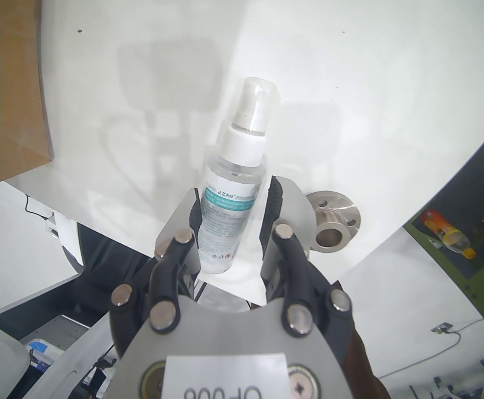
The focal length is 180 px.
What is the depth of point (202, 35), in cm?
10.9
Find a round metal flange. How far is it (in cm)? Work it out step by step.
Pixel: (338, 219)
Endpoints: (332, 191), (337, 250)
Apparent size = √((337 - 332)² + (250 - 191)²) = 59 px
Real size ≈ 4.5 cm
Depth = focal length · real size / apparent size = 180 · 4.5 / 59 = 13.7 cm
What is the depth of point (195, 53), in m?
0.114
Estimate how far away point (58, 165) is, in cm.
17.8
